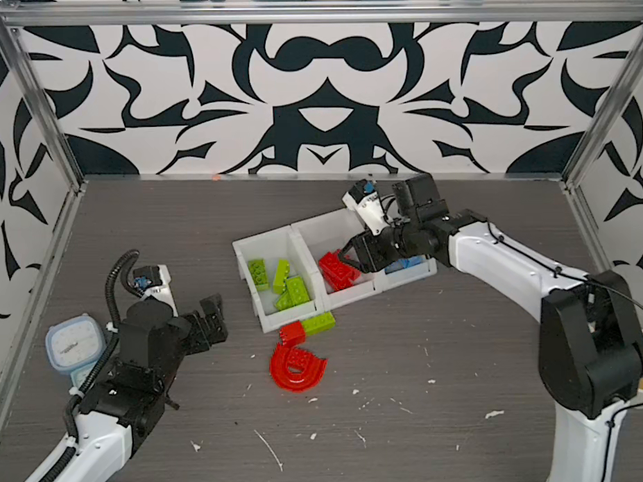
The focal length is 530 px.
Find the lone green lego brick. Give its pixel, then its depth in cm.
(257, 266), 104.4 cm
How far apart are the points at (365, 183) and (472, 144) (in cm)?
48.1
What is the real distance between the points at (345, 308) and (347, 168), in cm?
41.1
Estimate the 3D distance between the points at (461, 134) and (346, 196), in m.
0.457
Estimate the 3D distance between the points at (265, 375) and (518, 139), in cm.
78.5
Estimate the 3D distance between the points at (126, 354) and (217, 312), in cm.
16.8
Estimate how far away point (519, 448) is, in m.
0.849
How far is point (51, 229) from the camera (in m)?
1.201
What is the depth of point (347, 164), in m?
1.263
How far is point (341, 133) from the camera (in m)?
1.189
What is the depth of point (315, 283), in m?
0.973
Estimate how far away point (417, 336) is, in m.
0.981
